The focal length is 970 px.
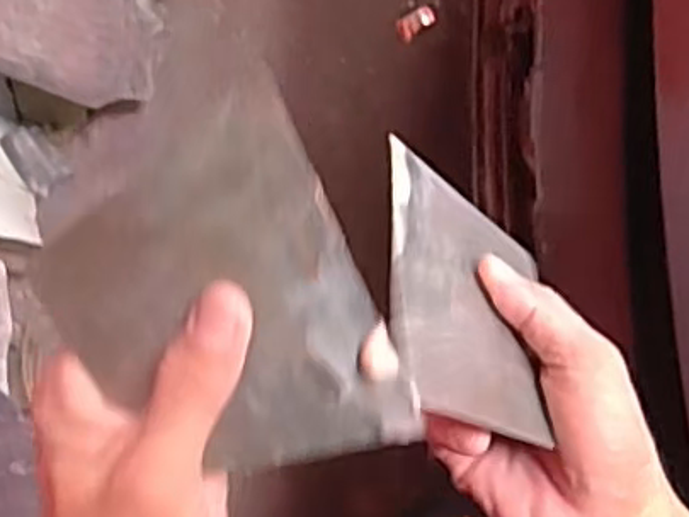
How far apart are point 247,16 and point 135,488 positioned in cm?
124.2

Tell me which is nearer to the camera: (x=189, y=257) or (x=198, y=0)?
(x=189, y=257)

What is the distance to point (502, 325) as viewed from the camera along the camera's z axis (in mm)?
441

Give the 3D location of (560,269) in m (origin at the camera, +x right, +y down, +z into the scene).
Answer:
(0.151, 0.008, 0.683)

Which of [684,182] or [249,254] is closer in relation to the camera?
[249,254]

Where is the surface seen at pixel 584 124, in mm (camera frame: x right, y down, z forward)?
(167, -93, 677)

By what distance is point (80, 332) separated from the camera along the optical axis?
32.0 centimetres

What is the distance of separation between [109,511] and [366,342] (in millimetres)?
102

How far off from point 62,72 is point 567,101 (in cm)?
81.1

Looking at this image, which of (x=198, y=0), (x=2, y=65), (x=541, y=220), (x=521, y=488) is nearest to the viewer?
(x=521, y=488)

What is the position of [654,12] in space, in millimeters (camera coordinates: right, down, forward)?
(191, -152, 602)

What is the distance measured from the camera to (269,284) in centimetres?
32.5

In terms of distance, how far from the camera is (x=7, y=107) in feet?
4.653

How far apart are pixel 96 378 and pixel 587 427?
20.6 centimetres

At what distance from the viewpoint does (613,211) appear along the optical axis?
0.656m

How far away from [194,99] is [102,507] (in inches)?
47.05

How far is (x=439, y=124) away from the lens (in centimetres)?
142.8

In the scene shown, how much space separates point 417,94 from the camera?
1431mm

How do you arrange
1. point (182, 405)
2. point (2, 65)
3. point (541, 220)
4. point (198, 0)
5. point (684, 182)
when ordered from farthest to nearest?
point (198, 0), point (2, 65), point (541, 220), point (684, 182), point (182, 405)

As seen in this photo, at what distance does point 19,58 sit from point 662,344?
0.922 meters

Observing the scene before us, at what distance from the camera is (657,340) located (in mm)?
602

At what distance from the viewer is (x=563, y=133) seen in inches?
27.18
